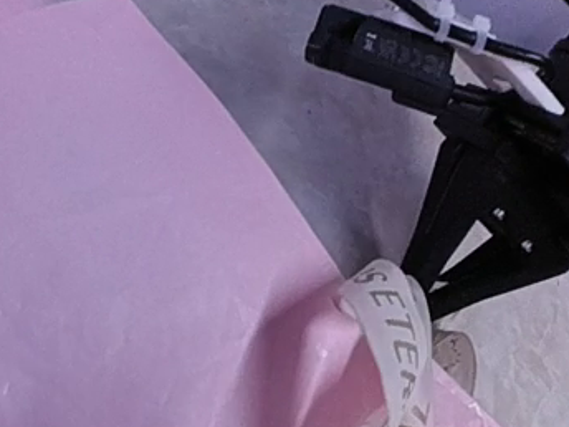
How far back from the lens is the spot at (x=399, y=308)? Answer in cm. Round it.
roughly 17 centimetres

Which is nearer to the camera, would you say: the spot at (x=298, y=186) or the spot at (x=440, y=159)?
the spot at (x=440, y=159)

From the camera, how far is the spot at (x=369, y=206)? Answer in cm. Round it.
roughly 29 centimetres

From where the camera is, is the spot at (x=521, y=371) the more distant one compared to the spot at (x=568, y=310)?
nope

